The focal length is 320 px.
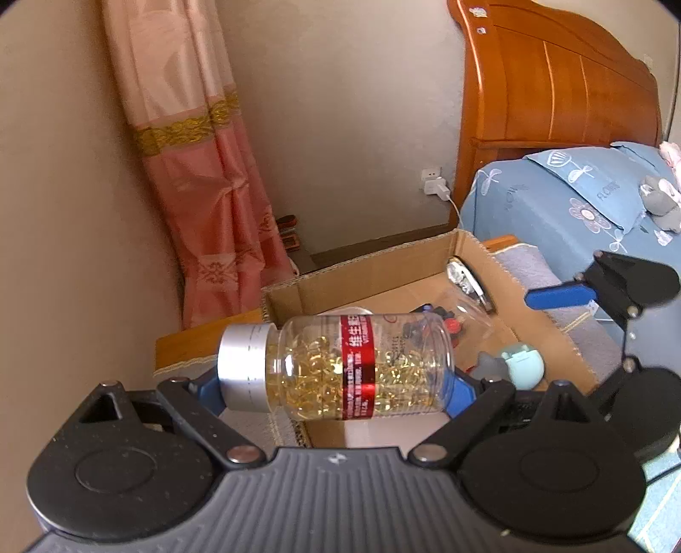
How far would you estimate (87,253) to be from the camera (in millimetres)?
315

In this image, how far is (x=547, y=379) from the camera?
0.27 meters

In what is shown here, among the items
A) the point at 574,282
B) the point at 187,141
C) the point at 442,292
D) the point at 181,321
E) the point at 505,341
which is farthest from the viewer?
the point at 181,321

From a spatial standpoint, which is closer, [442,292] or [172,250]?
[442,292]

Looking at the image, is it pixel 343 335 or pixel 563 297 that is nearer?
pixel 343 335

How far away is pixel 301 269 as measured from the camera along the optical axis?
96.3 centimetres

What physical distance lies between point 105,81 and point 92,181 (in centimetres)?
22.1

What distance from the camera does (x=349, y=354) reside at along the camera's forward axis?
0.11 m

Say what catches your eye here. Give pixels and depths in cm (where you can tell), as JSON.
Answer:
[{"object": "cardboard box", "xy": [362, 266], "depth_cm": 34.6}, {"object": "blue flowered bed", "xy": [575, 200], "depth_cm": 74.0}, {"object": "silver cap", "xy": [245, 368], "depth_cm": 10.5}, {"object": "clear pill bottle", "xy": [362, 366]}, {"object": "white charger", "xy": [436, 187], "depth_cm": 112.1}, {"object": "cloth-covered counter", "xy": [532, 264], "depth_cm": 41.5}]

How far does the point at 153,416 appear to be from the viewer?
80 mm

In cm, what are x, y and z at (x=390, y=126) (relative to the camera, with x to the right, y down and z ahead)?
(18.0, -53.0, 95.9)

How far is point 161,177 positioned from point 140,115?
0.14 m

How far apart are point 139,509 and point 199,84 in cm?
58.7

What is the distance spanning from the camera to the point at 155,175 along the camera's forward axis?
52.6 cm

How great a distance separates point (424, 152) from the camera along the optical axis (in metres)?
1.05

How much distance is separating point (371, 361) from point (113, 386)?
87mm

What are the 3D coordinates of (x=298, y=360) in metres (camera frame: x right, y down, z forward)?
(-0.013, 0.026, 0.106)

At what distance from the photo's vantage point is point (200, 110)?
460mm
